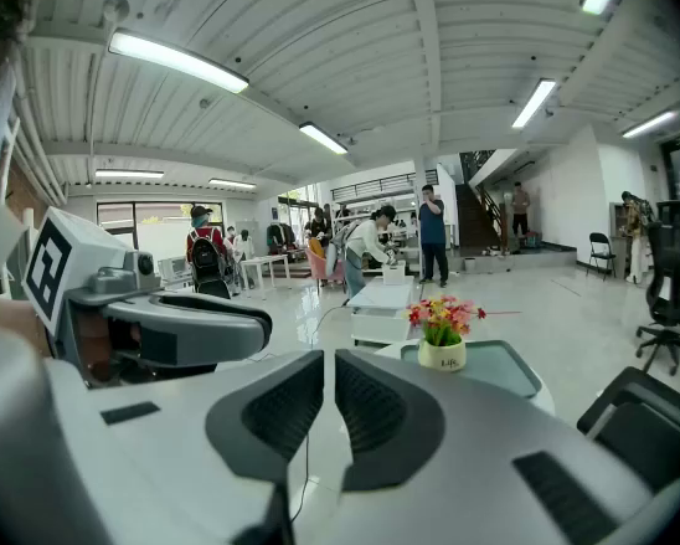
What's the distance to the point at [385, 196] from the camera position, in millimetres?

Estimated at 3909 millimetres.

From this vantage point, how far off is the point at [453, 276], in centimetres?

Approximately 347.7 centimetres.

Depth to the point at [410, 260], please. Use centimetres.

Somewhere near 395.8 centimetres.

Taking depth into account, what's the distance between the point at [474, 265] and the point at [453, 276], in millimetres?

The distance is about 577 millimetres.

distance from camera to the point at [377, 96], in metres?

Looks like 1.860 metres.

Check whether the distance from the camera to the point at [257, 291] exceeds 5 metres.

nope

